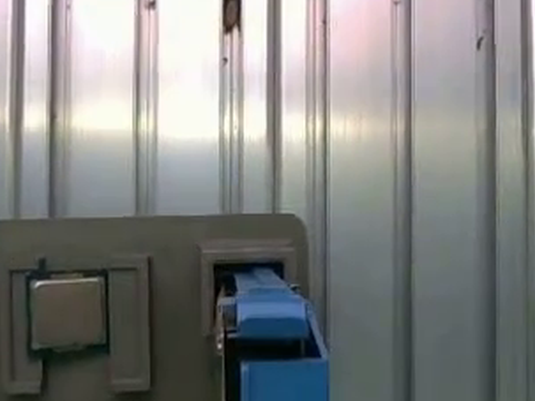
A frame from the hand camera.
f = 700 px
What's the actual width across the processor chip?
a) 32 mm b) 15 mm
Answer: a)
